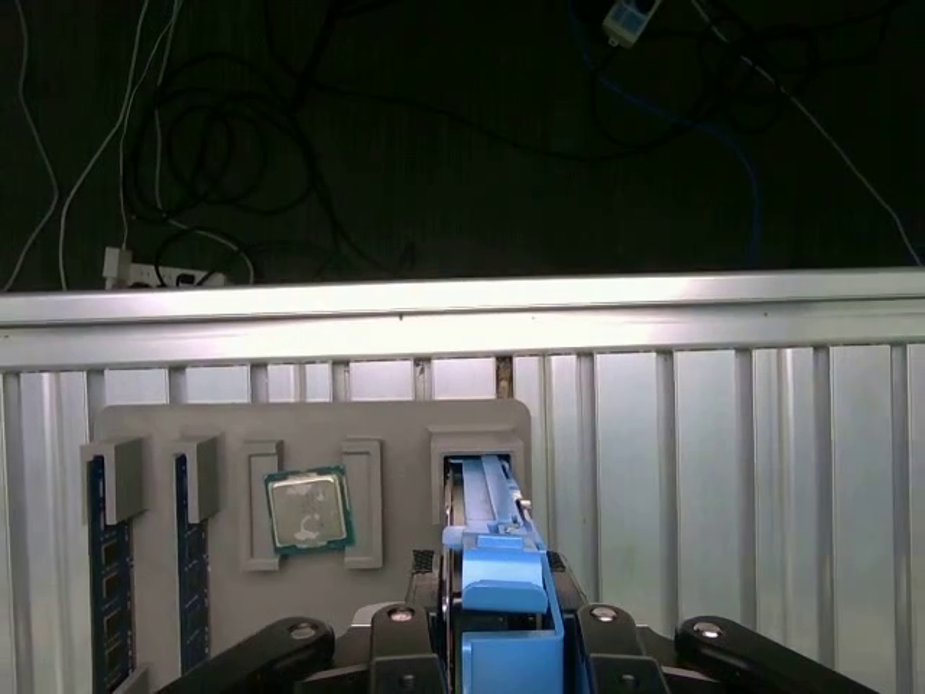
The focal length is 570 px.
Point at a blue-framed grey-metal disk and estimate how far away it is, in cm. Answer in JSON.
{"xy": [502, 571], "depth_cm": 12.4}
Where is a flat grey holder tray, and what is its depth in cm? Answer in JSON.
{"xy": [392, 433], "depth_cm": 27.2}
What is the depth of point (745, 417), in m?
0.285
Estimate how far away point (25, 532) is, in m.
0.277
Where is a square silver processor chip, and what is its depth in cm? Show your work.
Pixel: (307, 511)
Edges: (269, 515), (348, 505)
Size in the image = sqrt((348 - 269)**2 + (515 - 505)**2) = 80 px
Actual size ~ 3.6 cm
Depth = focal length * actual size / size in the image = 570 * 3.6 / 80 = 25.6 cm
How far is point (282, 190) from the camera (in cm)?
110.2
